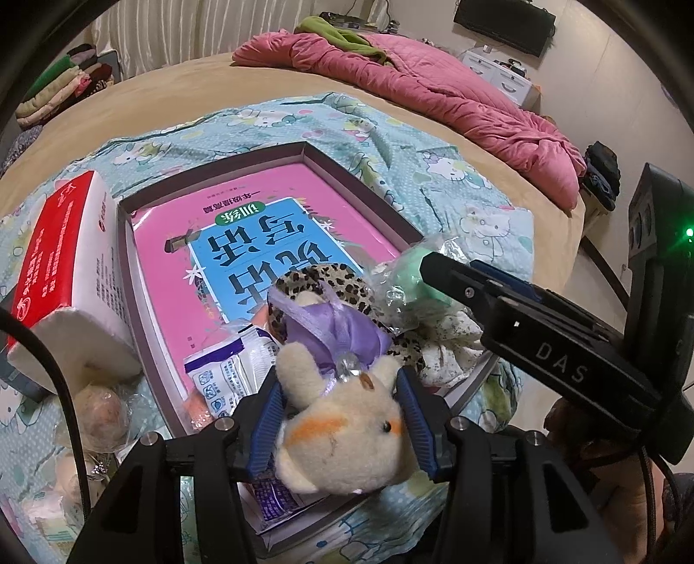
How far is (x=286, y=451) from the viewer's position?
0.091 m

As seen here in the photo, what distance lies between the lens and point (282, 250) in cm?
21.5

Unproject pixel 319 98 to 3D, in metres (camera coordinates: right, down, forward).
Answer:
(-0.055, -0.452, 0.459)

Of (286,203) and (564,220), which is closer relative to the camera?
(286,203)

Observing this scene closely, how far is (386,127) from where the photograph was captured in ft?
1.326

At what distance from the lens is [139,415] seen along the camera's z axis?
130 millimetres

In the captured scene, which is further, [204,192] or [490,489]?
[204,192]

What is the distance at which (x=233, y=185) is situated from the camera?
246mm

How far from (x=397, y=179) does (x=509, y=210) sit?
17.9 cm

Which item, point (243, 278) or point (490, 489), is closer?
point (490, 489)

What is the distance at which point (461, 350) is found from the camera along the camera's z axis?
0.573ft

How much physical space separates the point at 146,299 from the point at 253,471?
17.1 centimetres

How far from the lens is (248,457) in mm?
65

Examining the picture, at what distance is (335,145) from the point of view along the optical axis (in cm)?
33.1

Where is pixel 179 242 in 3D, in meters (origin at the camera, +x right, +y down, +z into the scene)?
(-0.145, -0.054, 0.198)

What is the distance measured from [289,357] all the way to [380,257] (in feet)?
0.504

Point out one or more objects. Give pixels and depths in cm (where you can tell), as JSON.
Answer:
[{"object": "shallow purple box", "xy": [359, 191], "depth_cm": 25.1}, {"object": "pink quilt", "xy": [456, 87], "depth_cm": 50.9}, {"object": "white packet", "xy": [229, 372], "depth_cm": 11.6}, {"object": "cream plush toy", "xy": [347, 442], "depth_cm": 8.7}, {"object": "purple ribbon bow", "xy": [329, 329], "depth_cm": 11.8}, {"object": "leopard-print scrunchie", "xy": [325, 277]}]

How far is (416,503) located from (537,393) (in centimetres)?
93.9
